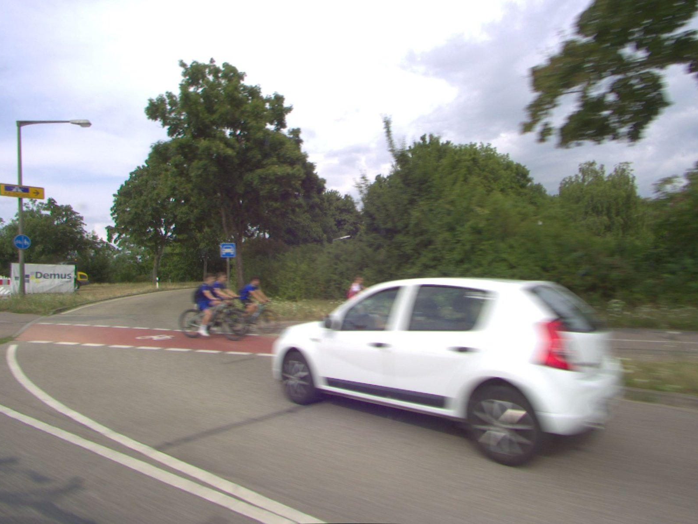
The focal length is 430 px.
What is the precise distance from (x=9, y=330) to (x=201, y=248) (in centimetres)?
6113

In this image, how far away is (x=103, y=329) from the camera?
40.5ft

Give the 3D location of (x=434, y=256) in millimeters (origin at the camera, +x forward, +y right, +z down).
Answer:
(14992, 2986, -184)

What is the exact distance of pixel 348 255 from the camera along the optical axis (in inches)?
787

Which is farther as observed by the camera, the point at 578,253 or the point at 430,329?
the point at 578,253

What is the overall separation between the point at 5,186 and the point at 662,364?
75.2 ft

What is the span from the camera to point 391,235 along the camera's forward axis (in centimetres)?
1761

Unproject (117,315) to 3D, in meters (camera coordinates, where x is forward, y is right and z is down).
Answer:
(16.70, -9.06, 2.03)

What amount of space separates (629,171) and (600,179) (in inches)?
86.6

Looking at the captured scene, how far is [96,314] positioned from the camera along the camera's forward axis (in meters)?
17.2

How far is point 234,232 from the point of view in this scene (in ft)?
74.1

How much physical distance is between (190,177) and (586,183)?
33.0 meters

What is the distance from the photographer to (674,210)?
12.7m

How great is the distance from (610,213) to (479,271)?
28856 millimetres

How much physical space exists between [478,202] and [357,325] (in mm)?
10933

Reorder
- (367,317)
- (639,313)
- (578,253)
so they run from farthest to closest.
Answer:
(578,253) > (639,313) > (367,317)

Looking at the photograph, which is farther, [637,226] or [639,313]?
[637,226]

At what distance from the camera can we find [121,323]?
45.4 ft

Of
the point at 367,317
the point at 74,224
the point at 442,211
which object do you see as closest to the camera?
the point at 367,317

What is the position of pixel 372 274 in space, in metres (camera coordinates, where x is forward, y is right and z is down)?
(18.49, 1.01, 0.52)

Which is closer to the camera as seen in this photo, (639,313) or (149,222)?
(639,313)

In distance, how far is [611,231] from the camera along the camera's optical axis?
124ft

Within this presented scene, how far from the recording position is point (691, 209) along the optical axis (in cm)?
1253
